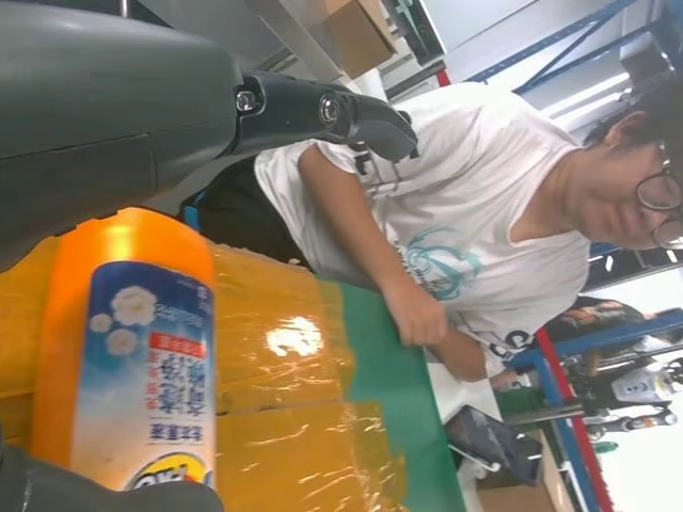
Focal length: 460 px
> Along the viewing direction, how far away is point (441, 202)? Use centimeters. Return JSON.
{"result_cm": 82}
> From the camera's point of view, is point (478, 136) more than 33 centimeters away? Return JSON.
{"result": true}
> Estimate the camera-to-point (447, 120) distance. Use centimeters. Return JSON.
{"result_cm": 75}
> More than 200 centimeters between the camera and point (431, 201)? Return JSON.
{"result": false}
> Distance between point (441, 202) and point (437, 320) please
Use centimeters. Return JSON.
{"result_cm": 21}
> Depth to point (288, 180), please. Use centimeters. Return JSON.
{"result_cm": 80}
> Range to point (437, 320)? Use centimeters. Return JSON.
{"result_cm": 77}
